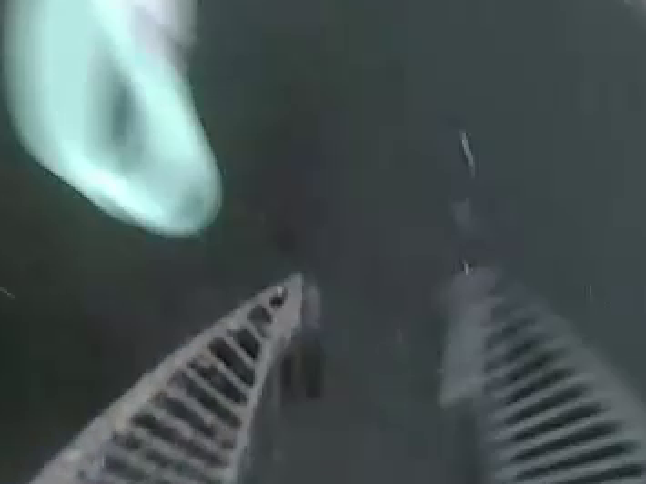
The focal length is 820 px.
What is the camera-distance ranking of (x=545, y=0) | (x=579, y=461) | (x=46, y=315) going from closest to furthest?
(x=579, y=461) → (x=46, y=315) → (x=545, y=0)

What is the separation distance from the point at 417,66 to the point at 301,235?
0.108 m

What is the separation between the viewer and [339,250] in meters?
0.301

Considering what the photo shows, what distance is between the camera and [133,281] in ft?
0.909

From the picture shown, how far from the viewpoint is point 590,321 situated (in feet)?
1.102

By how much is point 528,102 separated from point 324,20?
9.9 centimetres

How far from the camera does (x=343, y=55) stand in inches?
13.85

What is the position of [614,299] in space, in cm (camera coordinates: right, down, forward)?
(12.3, 2.4, 34.2)

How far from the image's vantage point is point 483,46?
0.373m

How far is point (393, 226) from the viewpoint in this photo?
0.326 metres

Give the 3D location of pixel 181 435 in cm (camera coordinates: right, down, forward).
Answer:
(-1.6, 2.2, 9.7)

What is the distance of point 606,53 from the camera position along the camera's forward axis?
39.0 centimetres

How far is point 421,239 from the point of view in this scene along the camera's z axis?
1.078ft

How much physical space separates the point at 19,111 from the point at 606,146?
0.247 meters

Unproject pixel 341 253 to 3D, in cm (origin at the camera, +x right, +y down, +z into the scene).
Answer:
(0.7, 0.4, 30.1)

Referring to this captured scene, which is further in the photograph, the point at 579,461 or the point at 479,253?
the point at 479,253

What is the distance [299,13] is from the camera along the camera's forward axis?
0.353 m

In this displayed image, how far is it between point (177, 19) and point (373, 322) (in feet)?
0.485

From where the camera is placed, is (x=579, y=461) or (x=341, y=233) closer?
(x=579, y=461)

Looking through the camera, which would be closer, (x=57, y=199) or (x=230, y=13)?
(x=57, y=199)

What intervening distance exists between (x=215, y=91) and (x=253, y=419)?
247mm

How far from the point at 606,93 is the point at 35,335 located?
0.269 metres

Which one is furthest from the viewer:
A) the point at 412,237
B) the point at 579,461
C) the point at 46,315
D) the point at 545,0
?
the point at 545,0
